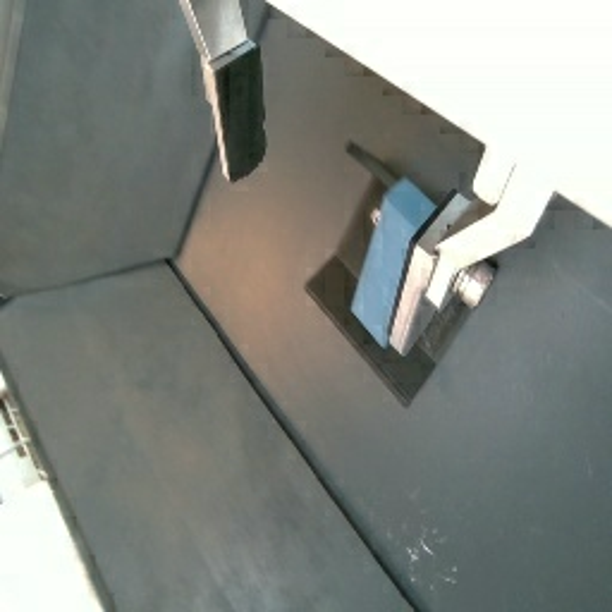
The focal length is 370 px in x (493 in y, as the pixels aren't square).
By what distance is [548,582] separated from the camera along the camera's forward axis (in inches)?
11.41

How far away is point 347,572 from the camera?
351 millimetres

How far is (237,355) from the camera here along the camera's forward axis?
0.441m

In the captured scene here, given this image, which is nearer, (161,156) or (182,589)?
(182,589)

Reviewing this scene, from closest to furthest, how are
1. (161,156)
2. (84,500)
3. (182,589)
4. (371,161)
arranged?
(371,161)
(182,589)
(84,500)
(161,156)

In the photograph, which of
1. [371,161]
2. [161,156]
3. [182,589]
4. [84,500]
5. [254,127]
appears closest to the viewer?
[254,127]

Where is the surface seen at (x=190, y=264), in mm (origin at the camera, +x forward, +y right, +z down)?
(472, -138, -40)

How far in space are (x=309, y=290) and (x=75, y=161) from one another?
0.295 m

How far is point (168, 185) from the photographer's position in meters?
0.442

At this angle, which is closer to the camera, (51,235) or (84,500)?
(84,500)

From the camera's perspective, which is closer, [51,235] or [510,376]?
[510,376]

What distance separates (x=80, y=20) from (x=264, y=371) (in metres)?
0.326

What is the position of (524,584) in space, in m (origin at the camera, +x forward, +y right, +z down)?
(0.299, 0.183, 0.169)

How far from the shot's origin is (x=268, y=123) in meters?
0.396

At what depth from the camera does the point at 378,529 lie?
1.188 ft

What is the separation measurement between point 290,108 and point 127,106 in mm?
179

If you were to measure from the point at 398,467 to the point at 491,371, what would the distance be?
0.353ft

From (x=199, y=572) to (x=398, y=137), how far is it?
1.158ft

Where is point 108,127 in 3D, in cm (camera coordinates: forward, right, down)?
(40.8, -21.0, -14.7)

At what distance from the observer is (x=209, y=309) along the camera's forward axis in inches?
18.11

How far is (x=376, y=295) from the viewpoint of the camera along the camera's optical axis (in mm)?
297

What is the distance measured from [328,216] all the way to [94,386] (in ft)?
0.985

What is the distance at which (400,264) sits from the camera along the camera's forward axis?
0.266 meters
